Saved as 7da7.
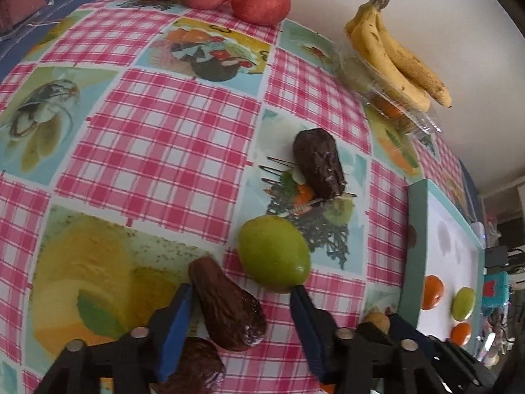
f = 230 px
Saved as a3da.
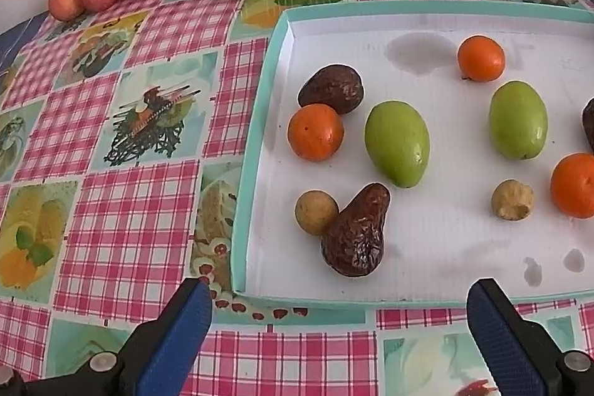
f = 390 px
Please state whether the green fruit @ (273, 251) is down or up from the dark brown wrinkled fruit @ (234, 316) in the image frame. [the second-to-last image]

Up

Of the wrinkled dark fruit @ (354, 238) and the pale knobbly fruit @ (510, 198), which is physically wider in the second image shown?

The wrinkled dark fruit

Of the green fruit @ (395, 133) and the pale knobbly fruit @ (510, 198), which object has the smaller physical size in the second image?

The pale knobbly fruit

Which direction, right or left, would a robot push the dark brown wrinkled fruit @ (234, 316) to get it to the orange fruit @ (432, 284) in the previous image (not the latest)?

Right

